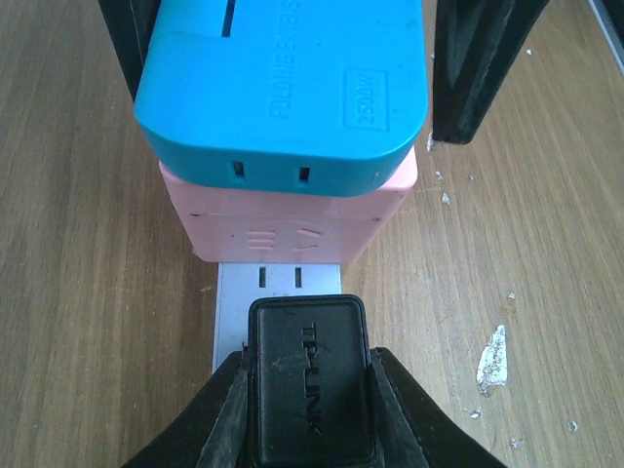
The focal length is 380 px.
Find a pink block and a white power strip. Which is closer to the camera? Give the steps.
Pink block: pixel (232, 224), depth ≈ 10.2 cm
White power strip: pixel (246, 283), depth ≈ 13.2 cm
Comparison: 10.2 < 13.2
Answer: pink block
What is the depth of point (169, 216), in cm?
16.7
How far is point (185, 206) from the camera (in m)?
0.091
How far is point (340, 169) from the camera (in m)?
0.070
